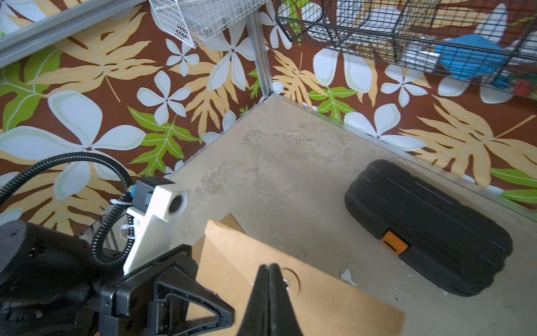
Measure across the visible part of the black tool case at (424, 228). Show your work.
Actual span ~ 15.0 cm
Endpoints: (405, 262), (445, 193)
Apparent span = sqrt((445 - 405)**2 + (262 - 193)**2) = 80 px
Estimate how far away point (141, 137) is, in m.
0.582
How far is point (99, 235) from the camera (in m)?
0.192
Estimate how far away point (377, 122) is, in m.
0.553
